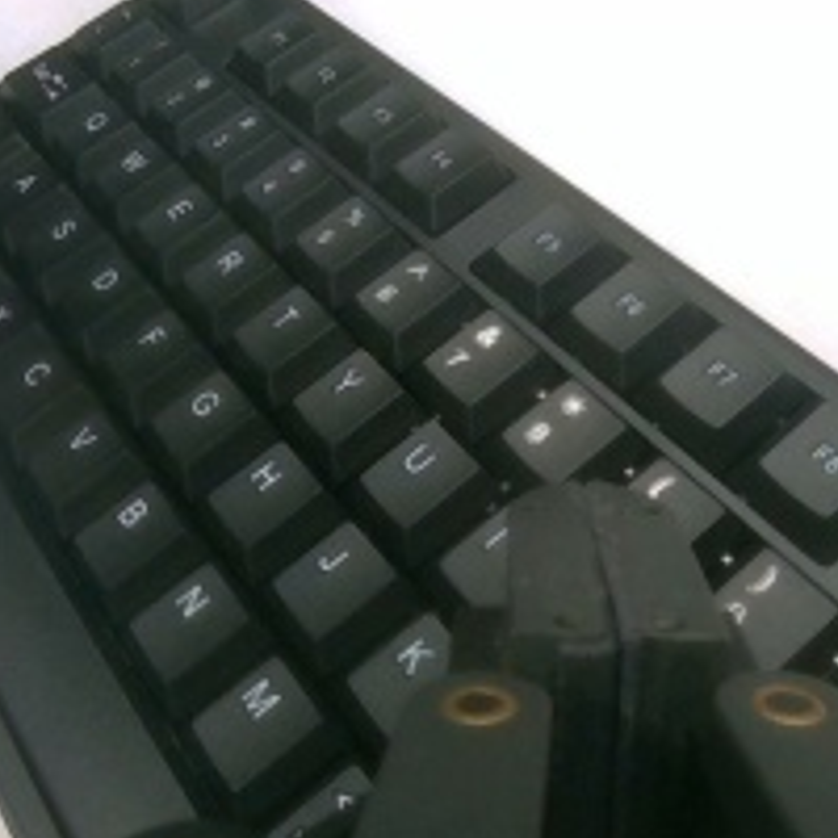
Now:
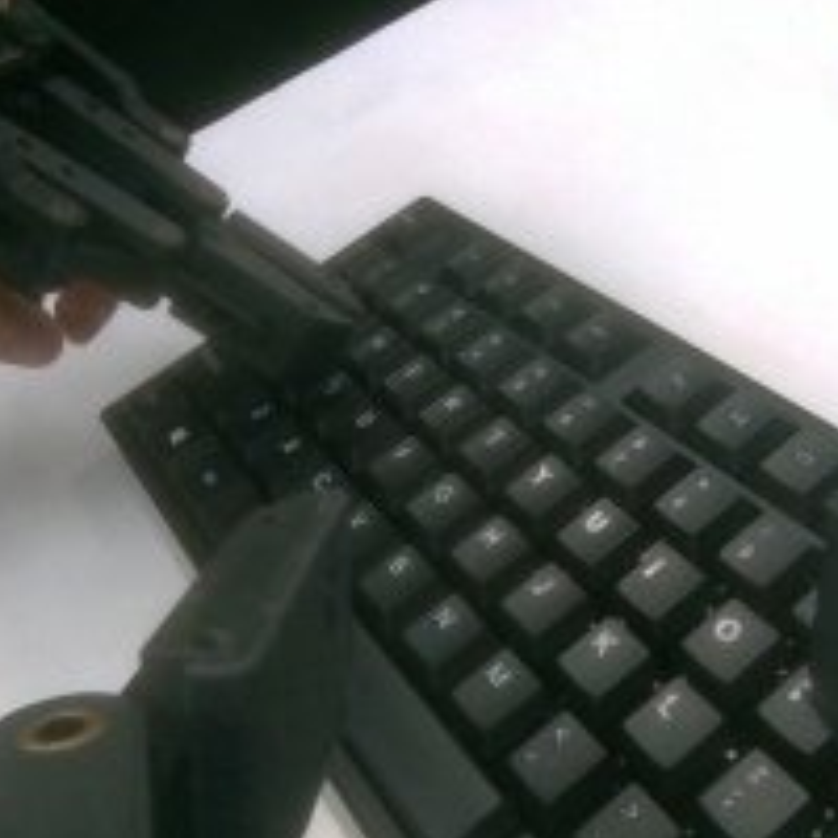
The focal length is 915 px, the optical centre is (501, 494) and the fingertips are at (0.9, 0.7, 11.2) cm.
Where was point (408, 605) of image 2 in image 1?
[142, 576]
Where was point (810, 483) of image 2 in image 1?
[730, 414]
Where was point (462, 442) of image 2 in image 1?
[239, 321]
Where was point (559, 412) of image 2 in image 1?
[377, 282]
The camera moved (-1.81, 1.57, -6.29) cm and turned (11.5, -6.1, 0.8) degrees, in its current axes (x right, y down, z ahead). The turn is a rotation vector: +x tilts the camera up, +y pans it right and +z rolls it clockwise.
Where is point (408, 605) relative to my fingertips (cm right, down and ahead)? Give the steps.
In image 1: (142, 576)
Lens distortion: small
Corrected for the turn = (142, 576) rotated by (-11.5, 6.1, -0.8) degrees = (241, 765)
Parallax in x = 241 - 408 = -167 px
Pixels from centre = 241 - 501 = -260 px
Depth = (focal length · move right - pixels from centre · move ahead) / parallax = (915 · (-1.81) - (-260) · (-6.29)) / (-167) = (-1656.15 - 1635.4) / (-167) = -3291.55 / (-167) = 19.7 cm
Right of the camera = (x - centre x) · depth / focal length = (408 - 501) · 19.7 / 915 = -2.0 cm
Down from the camera = (y - centre y) · depth / focal length = (605 - 494) · 19.7 / 915 = 2.4 cm
From the fingertips = (right, down, depth) - fingertips = (-2.0, 2.4, 19.7) - (0.9, 0.7, 11.2) = (-2.9, 1.7, 8.5) cm
If I closed now, would that point be between the fingertips? no
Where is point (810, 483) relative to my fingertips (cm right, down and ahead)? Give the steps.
In image 1: (730, 414)
Lens distortion: small
Corrected for the turn = (730, 414) rotated by (-11.5, 6.1, -0.8) degrees = (838, 595)
Parallax in y = 595 - 483 = 112 px
Pixels from centre = 595 - 494 = 101 px
Depth = (focal length · move down - pixels from centre · move ahead) / parallax = (915 · 1.57 - 101 · (-6.29)) / 112 = (1436.55 - (-635.29)) / 112 = 2071.84 / 112 = 18.5 cm
Right of the camera = (x - centre x) · depth / focal length = (810 - 501) · 18.5 / 915 = 6.2 cm
Down from the camera = (y - centre y) · depth / focal length = (483 - 494) · 18.5 / 915 = -0.2 cm
From the fingertips = (right, down, depth) - fingertips = (6.2, -0.2, 18.5) - (0.9, 0.7, 11.2) = (5.3, -0.9, 7.3) cm
If I closed now, would that point be between the fingertips? no
